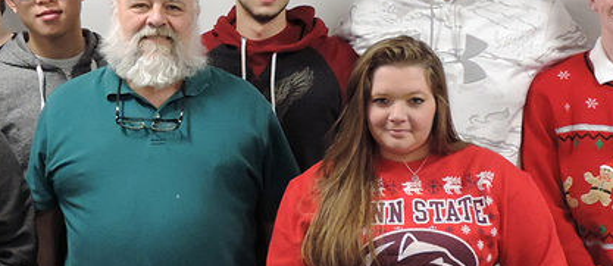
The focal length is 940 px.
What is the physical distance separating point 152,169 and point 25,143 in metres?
0.47

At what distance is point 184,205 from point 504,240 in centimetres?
68

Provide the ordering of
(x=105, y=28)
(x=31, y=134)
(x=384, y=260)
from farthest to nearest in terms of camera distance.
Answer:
(x=105, y=28)
(x=31, y=134)
(x=384, y=260)

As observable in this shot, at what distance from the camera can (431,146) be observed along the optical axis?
2.00m

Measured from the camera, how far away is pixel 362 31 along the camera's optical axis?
2.59m

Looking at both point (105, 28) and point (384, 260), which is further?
point (105, 28)

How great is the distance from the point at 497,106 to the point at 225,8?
97 centimetres

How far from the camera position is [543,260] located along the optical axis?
195 cm

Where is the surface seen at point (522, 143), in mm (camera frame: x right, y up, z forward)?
(563, -27, 2494)

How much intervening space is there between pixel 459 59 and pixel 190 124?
79 centimetres

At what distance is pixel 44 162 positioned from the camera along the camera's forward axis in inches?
83.8

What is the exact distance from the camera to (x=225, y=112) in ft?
6.95

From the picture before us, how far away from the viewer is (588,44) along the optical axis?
2.66 m

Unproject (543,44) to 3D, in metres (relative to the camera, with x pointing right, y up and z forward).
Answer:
(0.62, 0.23, 2.53)

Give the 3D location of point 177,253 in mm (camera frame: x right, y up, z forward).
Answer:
(-278, -258, 2005)

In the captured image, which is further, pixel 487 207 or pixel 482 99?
pixel 482 99

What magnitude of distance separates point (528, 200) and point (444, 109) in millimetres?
253

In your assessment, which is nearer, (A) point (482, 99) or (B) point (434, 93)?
(B) point (434, 93)

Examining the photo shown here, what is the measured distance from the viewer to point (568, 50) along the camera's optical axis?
2560 mm

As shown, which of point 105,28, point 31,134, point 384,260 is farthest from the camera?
point 105,28

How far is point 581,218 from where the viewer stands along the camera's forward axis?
94.1 inches

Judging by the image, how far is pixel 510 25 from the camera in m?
2.51

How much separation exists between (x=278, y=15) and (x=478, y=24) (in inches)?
20.7
